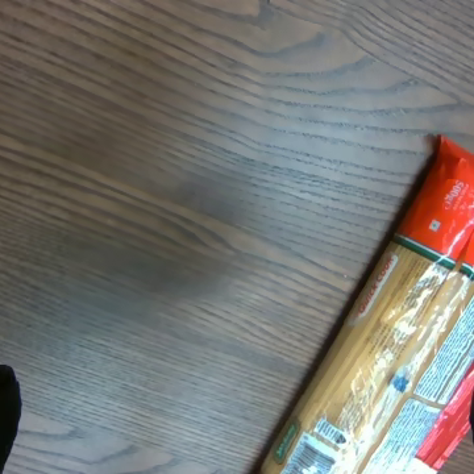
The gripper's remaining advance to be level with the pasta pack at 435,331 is 5.2 inches.
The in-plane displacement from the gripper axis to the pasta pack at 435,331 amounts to 4.6 inches to the right and 3.5 inches down.
